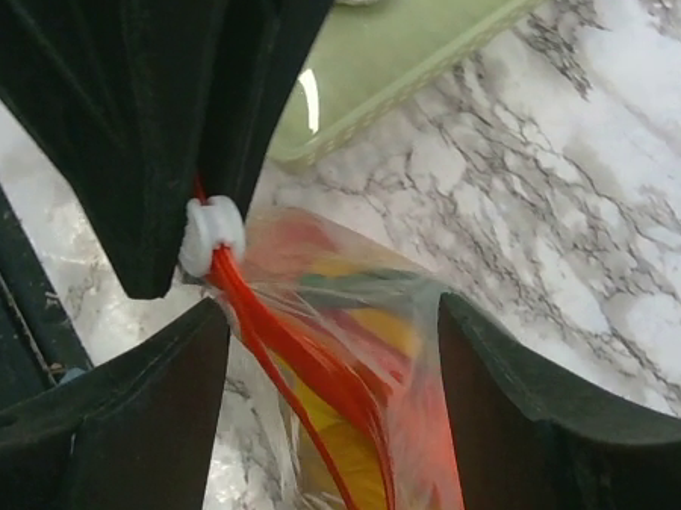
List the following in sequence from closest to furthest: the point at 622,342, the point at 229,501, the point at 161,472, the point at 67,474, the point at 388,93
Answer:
the point at 67,474 → the point at 161,472 → the point at 388,93 → the point at 229,501 → the point at 622,342

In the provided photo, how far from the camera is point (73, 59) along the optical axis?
0.102m

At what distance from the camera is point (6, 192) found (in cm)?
38.0

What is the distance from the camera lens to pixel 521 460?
2.97 inches

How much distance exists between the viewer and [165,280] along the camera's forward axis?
12.8cm

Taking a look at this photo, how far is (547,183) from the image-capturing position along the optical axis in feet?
1.327

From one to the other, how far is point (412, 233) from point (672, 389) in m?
0.204

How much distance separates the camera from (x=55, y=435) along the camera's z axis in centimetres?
6.6

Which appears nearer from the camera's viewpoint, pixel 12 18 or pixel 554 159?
pixel 12 18

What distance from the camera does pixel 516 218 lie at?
40.0 cm

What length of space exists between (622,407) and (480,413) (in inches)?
1.03

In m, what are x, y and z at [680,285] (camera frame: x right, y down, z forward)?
(0.234, 0.021, 0.402)

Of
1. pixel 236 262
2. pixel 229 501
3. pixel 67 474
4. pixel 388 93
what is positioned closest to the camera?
pixel 67 474

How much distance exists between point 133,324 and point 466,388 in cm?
30.9

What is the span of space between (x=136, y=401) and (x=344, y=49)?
358 mm

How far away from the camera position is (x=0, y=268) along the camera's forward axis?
0.377 meters

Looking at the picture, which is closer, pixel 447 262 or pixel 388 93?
pixel 388 93

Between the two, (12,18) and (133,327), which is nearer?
(12,18)

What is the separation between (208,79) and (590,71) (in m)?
0.390

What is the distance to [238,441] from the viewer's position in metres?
0.374

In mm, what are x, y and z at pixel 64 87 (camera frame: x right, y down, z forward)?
(-53, -32, 114)

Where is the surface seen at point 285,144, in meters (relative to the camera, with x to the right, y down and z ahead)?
(-0.037, -0.074, 0.395)

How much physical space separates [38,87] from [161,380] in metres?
0.064
